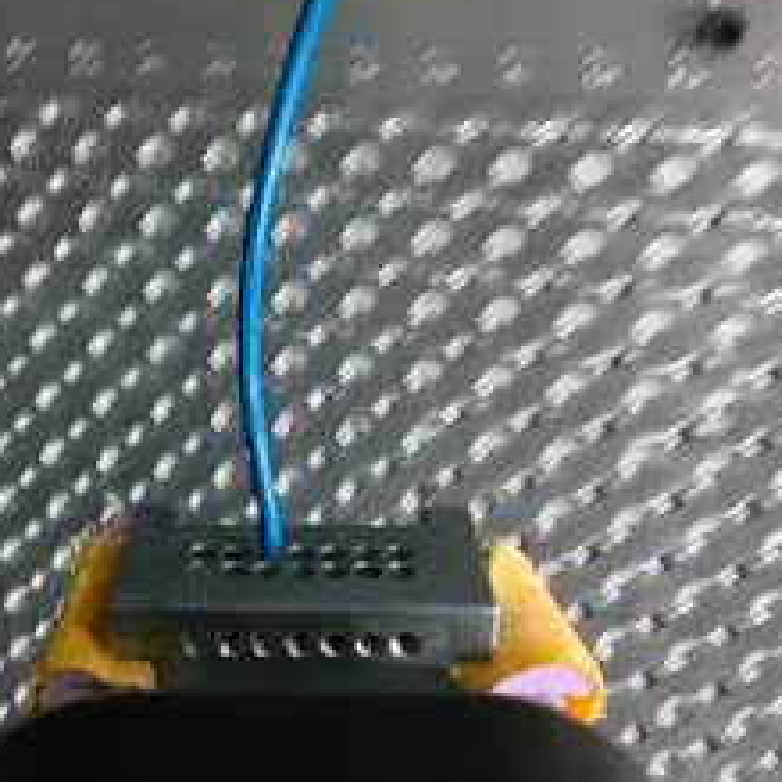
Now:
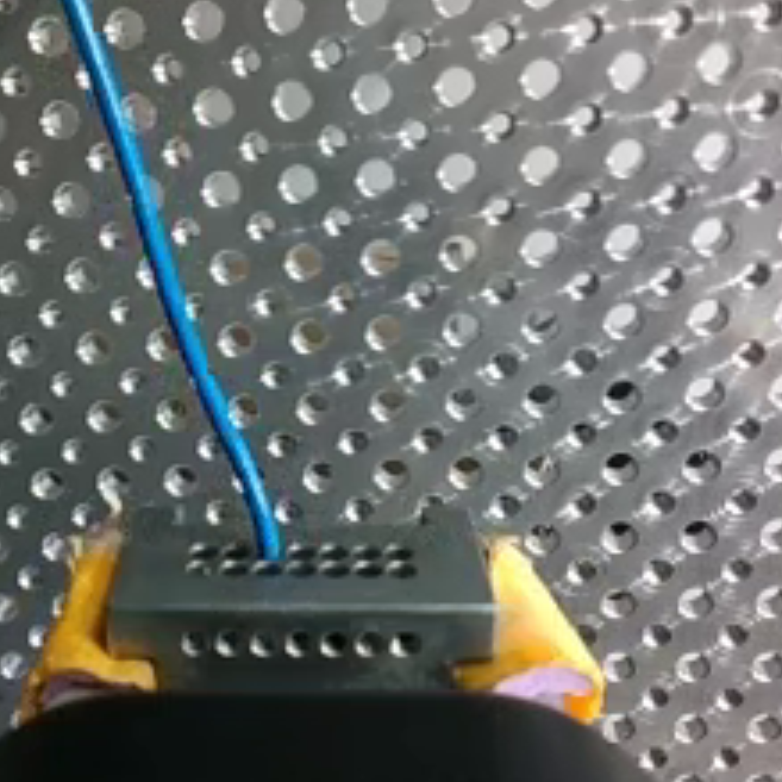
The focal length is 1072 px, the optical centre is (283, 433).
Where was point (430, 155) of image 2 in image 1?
[4, 637]
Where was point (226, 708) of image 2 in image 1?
on the gripper
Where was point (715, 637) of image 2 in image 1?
out of view
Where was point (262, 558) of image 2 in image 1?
on the gripper
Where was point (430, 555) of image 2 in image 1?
on the gripper
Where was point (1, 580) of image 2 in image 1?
out of view
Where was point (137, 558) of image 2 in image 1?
on the gripper
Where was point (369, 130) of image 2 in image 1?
out of view
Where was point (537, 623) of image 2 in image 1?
on the gripper
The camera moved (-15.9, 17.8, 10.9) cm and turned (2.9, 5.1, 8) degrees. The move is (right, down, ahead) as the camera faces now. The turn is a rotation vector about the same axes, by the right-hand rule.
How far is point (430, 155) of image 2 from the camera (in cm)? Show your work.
Same point in image 1: (4, 637)
Lens distortion: small
With the camera's turn undone = (4, 637) rotated by (-2.9, -5.1, -8) degrees = (-68, 745)
Shift in y = 745 − 155 = 590 px
Pixels from centre = 745 − 433 = 312 px
Depth = (focal length × move down − pixels from centre × move ahead) / shift = (1072 × 17.8 − 312 × 10.9) / 590 = (19081.6 − 3400.8) / 590 = 15680.8 / 590 = 26.6 cm
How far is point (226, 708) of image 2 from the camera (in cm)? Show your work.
Same point in image 1: it moves with the camera, so can't triangulate
Depth by eye ≈ 8.2 cm
